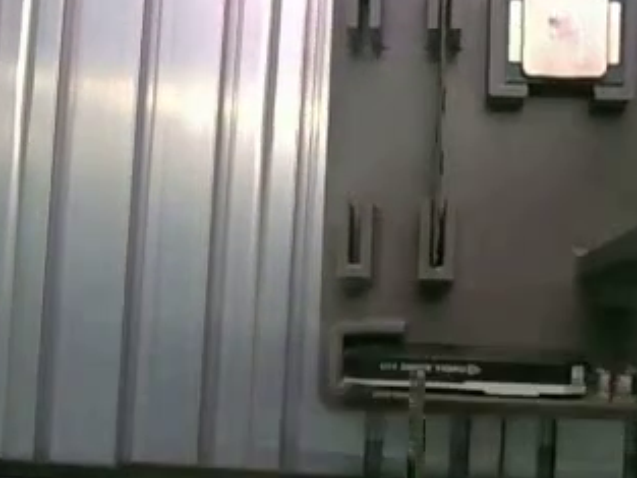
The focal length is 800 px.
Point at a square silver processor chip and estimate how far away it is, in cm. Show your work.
Location: (568, 21)
Edge pixels: (522, 31), (617, 31)
Apparent span = 617 − 522 = 95 px
True span ≈ 4.3 cm
Depth = focal length × true span / apparent span = 800 × 4.3 / 95 = 36.2 cm
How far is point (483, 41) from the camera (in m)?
0.370
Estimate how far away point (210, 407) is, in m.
0.376
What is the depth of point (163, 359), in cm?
37.9
